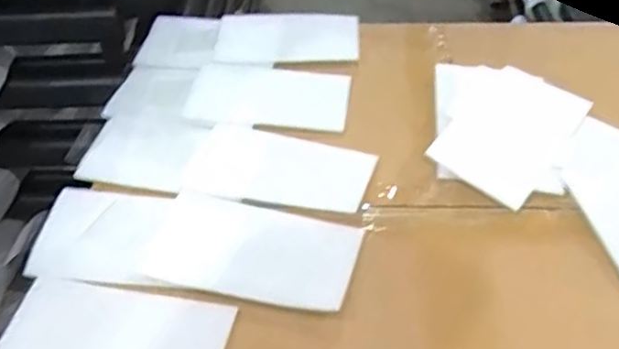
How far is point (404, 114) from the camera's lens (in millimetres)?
542

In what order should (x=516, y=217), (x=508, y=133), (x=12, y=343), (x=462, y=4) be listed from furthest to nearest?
(x=462, y=4) → (x=508, y=133) → (x=516, y=217) → (x=12, y=343)

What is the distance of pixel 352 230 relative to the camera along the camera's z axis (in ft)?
1.449

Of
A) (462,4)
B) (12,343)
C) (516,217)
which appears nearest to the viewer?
(12,343)

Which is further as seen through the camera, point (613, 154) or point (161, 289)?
point (613, 154)

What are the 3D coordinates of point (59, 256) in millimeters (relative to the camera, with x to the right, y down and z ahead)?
(-178, 58, 429)

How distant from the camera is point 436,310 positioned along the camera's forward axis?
15.43 inches

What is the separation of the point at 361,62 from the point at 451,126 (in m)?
0.156

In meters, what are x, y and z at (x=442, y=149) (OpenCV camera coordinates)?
(0.102, -0.019, 0.463)

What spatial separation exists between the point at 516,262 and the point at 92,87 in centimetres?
56.5

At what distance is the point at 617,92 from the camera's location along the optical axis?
594 mm

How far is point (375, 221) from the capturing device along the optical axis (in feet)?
1.472

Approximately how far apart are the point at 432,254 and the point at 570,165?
0.138m

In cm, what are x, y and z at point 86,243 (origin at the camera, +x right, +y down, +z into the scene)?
(-16.0, 4.9, 43.2)

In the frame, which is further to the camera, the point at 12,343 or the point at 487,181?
the point at 487,181

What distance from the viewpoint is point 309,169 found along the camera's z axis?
492 millimetres

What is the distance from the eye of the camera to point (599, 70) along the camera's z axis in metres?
0.620

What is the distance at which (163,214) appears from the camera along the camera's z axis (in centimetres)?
44.7

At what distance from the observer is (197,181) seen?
47.8 cm

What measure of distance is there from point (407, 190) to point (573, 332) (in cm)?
15.7

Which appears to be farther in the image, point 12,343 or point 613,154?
point 613,154

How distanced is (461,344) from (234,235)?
174 millimetres

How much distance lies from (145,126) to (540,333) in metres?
0.365
